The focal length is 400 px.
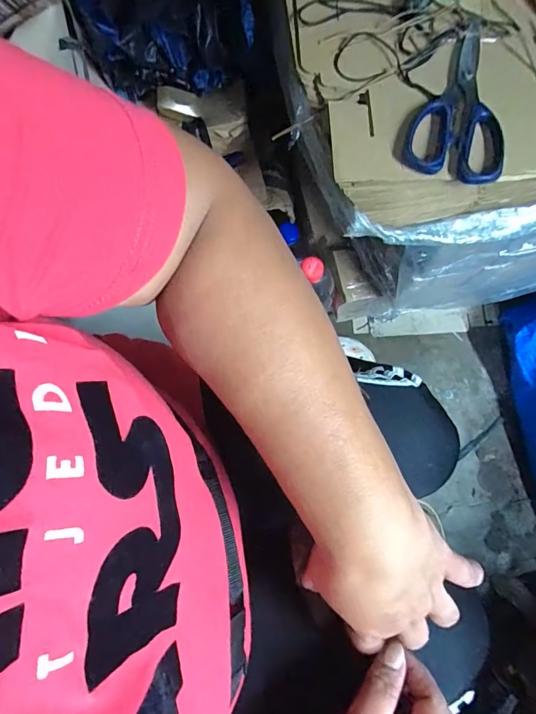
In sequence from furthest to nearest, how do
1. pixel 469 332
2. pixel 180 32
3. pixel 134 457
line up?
pixel 469 332 > pixel 180 32 > pixel 134 457

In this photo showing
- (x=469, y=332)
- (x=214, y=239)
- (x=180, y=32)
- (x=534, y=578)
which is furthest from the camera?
(x=469, y=332)

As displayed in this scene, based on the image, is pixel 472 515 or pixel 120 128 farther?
pixel 472 515

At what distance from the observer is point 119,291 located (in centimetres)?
17.9

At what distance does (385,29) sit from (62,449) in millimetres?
459

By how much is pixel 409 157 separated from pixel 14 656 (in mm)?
409

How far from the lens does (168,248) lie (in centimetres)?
17.9

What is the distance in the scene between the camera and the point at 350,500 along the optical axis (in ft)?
0.649

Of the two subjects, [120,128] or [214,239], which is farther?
[214,239]

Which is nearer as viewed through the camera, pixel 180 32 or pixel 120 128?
pixel 120 128

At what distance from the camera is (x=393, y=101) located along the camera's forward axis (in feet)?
1.221

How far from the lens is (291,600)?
1.105 ft

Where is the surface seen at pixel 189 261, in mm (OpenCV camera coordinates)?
(-38, -46, 193)

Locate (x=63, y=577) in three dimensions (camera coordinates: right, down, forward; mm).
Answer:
(-69, 74, 135)

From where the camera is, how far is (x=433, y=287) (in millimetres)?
528

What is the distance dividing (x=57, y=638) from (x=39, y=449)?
6.3 cm

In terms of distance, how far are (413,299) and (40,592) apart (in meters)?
0.524

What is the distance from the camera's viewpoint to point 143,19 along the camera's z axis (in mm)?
402

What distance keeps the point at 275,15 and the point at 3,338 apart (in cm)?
45.9

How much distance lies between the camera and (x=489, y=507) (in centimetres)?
72.5

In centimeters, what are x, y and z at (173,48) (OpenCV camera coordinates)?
(-10.3, -33.6, 43.9)

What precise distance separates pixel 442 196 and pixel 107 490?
37.2cm

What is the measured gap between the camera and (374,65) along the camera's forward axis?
1.230ft
